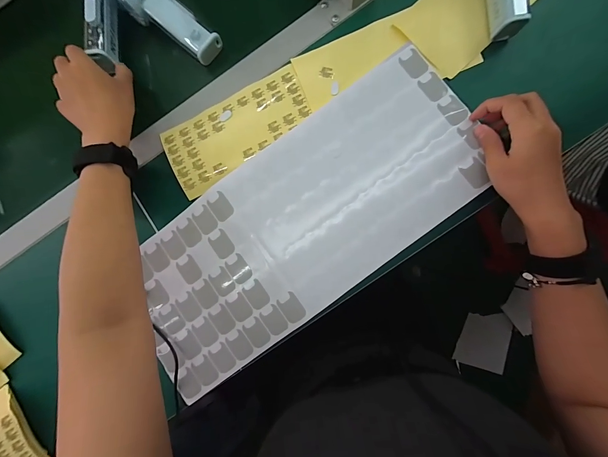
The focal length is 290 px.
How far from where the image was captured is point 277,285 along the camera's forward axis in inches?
13.27

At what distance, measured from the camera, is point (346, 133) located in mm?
346

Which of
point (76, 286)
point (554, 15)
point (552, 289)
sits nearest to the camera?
point (76, 286)

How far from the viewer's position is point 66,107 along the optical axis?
13.53 inches

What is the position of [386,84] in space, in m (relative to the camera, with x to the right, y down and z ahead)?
(0.099, -0.173, 0.344)

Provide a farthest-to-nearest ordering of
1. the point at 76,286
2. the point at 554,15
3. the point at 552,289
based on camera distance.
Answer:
the point at 554,15, the point at 552,289, the point at 76,286

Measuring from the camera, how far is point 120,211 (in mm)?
295

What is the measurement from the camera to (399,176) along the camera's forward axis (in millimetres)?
341

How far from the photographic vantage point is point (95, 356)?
234 mm

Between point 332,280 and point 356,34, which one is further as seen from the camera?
point 356,34

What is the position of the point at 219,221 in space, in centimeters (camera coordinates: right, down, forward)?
(-10.3, -0.8, 34.9)

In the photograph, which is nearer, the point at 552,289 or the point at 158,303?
the point at 552,289

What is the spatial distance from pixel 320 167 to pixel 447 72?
0.660ft

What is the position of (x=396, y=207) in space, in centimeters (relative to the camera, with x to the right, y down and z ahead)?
(11.0, -2.5, 33.9)

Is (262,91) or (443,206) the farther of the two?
(262,91)

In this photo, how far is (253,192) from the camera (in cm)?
34.6

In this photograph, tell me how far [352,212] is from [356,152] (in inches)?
2.84

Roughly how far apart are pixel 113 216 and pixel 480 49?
1.526ft

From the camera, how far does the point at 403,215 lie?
0.338 m

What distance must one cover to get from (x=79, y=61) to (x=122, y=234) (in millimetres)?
214

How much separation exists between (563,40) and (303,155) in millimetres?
355

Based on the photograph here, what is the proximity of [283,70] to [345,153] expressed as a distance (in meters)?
0.145

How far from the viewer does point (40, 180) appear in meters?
0.465
